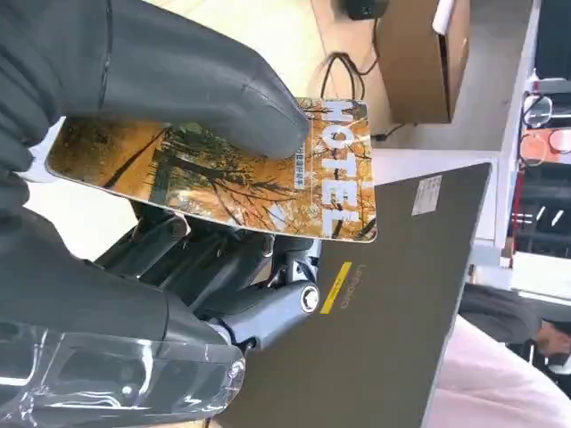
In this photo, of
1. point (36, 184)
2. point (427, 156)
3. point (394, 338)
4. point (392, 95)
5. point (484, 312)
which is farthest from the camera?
point (484, 312)

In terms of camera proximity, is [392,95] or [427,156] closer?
[427,156]

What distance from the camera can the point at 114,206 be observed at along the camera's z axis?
30.1cm

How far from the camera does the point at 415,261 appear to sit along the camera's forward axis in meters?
0.389

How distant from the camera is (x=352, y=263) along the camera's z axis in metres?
0.448

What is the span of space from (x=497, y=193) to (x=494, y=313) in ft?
4.696

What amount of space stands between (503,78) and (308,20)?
0.645 meters

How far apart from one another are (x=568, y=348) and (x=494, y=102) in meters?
1.438

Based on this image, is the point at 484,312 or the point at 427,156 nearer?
the point at 427,156

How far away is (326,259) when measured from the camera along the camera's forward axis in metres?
0.483

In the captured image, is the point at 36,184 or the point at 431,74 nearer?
the point at 36,184

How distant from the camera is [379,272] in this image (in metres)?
0.409

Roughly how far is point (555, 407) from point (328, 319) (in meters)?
0.427

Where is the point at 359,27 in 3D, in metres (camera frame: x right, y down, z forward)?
(0.125, -0.315, 0.647)

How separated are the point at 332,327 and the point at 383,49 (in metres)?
0.543

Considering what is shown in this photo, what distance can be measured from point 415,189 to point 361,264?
4.79 inches

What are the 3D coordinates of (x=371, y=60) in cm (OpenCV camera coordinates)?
(15.9, -28.4, 70.9)

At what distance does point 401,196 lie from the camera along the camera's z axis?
48.2 centimetres

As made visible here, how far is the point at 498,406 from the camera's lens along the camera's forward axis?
0.569 meters

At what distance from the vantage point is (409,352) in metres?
0.318

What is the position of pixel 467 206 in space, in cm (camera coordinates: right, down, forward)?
(19.0, -0.8, 39.9)

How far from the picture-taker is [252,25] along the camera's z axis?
419mm

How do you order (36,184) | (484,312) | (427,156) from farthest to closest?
(484,312)
(427,156)
(36,184)
